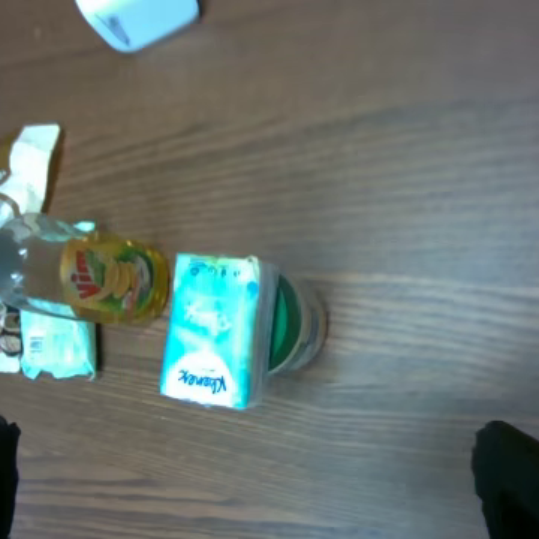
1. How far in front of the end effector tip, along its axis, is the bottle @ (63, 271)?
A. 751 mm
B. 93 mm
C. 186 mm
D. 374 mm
C
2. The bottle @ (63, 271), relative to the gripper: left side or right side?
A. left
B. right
A
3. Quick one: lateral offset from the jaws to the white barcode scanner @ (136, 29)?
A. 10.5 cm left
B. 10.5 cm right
A
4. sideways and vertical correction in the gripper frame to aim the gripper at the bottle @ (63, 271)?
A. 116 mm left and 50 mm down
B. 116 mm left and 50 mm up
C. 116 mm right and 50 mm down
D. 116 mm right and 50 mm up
A
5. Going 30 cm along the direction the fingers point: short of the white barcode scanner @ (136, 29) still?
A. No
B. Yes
B
